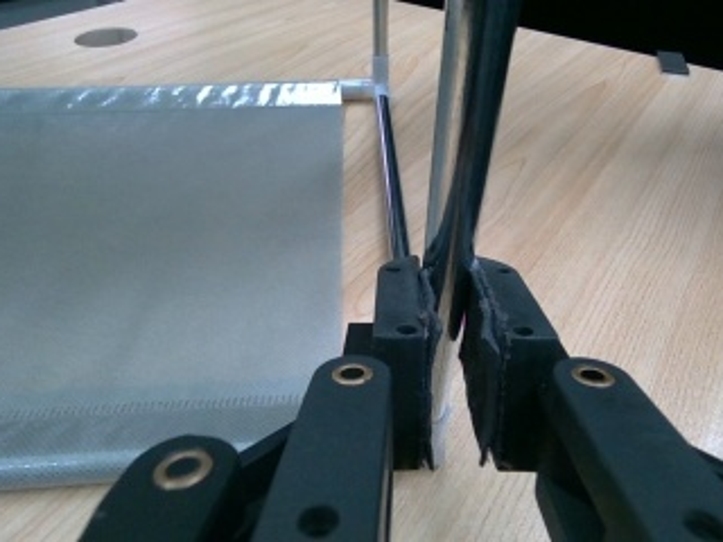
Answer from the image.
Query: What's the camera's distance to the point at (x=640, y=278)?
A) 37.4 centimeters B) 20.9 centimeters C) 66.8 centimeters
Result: B
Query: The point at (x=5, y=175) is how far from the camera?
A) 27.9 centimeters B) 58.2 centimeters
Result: A
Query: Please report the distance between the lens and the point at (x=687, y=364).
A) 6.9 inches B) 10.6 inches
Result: A
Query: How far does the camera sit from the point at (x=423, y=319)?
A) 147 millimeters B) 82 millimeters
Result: B
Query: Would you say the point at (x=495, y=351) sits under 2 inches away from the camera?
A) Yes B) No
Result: B
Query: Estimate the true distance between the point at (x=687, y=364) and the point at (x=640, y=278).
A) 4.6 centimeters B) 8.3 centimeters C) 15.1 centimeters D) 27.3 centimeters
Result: A
